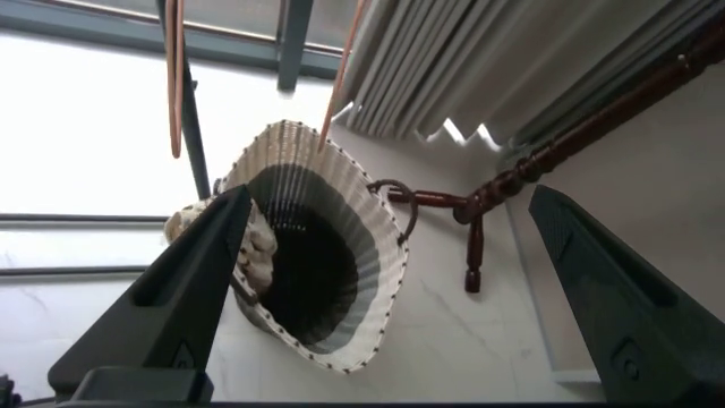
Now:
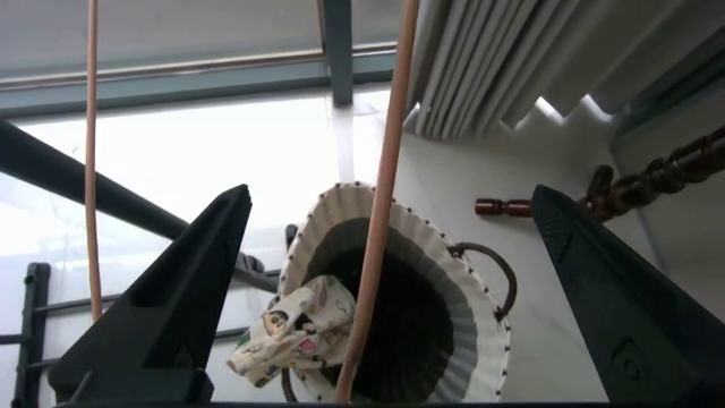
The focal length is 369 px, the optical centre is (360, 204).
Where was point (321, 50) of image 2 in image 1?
[275, 38]
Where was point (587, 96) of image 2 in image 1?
[483, 125]
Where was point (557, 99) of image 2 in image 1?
[461, 123]
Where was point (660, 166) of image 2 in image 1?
[525, 161]
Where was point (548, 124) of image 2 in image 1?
[453, 143]
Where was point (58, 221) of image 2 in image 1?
out of view
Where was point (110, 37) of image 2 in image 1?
out of view
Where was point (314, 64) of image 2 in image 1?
[267, 47]
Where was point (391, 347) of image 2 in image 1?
[299, 301]
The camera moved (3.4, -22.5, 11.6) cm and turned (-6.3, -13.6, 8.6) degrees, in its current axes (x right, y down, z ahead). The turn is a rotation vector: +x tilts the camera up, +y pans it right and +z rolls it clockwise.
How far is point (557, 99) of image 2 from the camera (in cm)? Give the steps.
Same point in image 1: (461, 123)
Lens distortion: small
Corrected for the turn = (461, 123) rotated by (6.3, 13.6, -8.6) degrees = (550, 45)
Shift in y = 45 - 99 = -54 px
Pixels from centre = 45 - 204 = -159 px
Depth = (focal length * move down - pixels from centre * move ahead) / shift = (369 * (-22.5) - (-159) * 11.6) / (-54) = (-8302.5 - (-1844.4)) / (-54) = -6458.1 / (-54) = 119.6 cm
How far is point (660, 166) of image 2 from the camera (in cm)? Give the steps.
Same point in image 1: (525, 161)
Lens distortion: small
Corrected for the turn = (525, 161) rotated by (6.3, 13.6, -8.6) degrees = (637, 73)
Shift in y = 73 - 166 = -93 px
Pixels from centre = 73 - 204 = -131 px
Depth = (focal length * move down - pixels from centre * move ahead) / shift = (369 * (-22.5) - (-131) * 11.6) / (-93) = (-8302.5 - (-1519.6)) / (-93) = -6782.9 / (-93) = 72.9 cm
